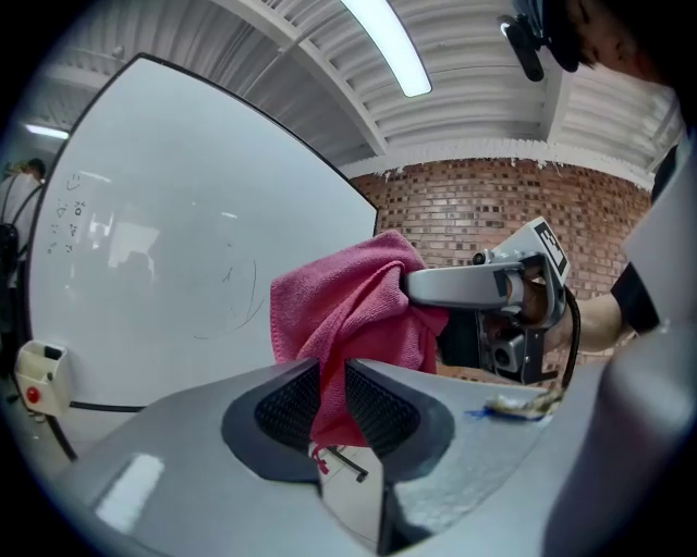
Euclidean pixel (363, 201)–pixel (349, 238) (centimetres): 23
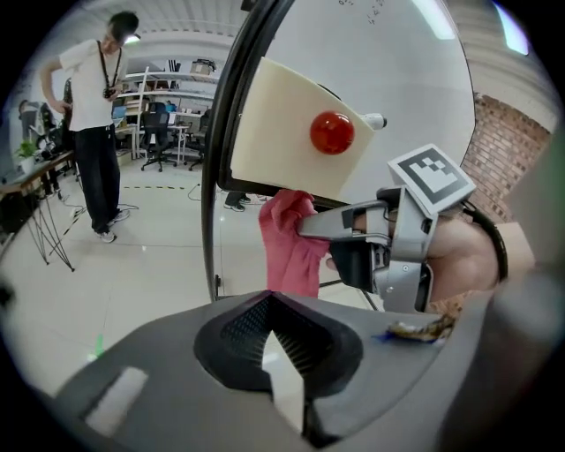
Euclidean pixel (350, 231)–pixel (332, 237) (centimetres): 2
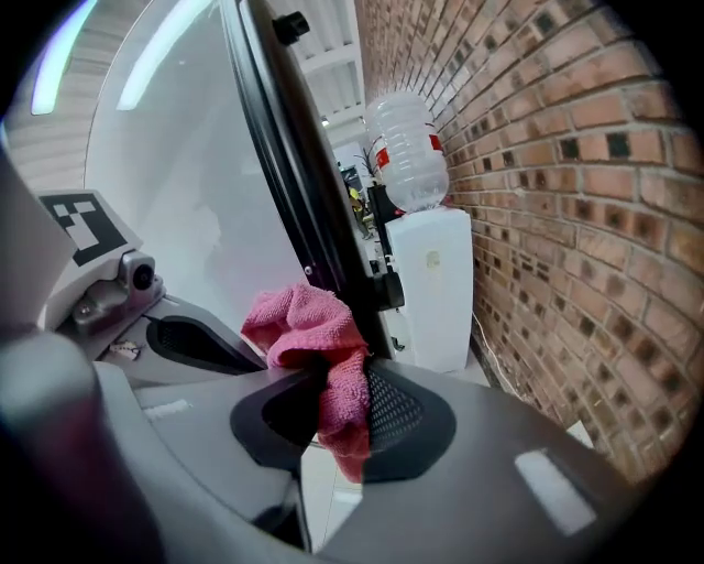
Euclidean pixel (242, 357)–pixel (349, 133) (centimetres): 373
